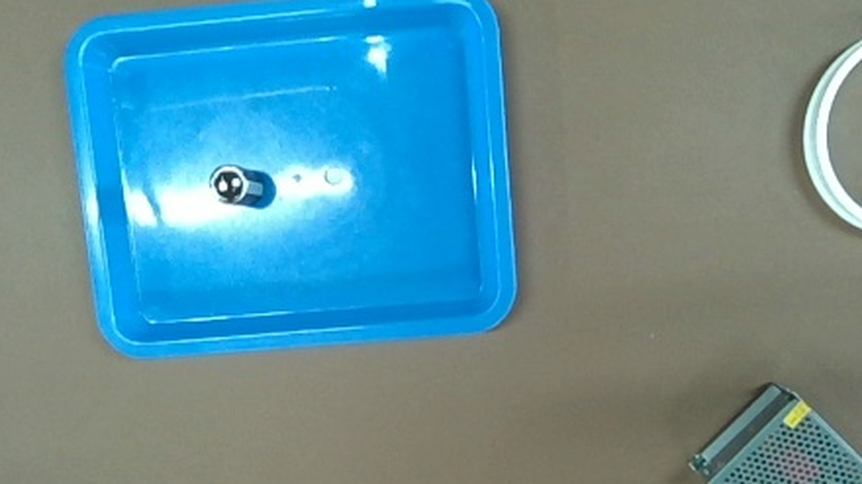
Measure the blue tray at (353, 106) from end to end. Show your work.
True size ≈ 33.2 cm
Edge pixels: (81, 191), (505, 154)
Size in pixels = √((505 - 81)² + (191 - 154)²) = 426 px
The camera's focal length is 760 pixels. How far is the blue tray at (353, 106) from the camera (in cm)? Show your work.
Distance = focal length × true size / size in pixels = 760 × 33.2 / 426 = 59.2 cm
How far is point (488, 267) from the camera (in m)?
0.604
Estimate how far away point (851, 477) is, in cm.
60.0
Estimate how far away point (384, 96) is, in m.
0.606
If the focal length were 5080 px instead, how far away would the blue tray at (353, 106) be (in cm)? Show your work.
Distance = focal length × true size / size in pixels = 5080 × 33.2 / 426 = 395.9 cm
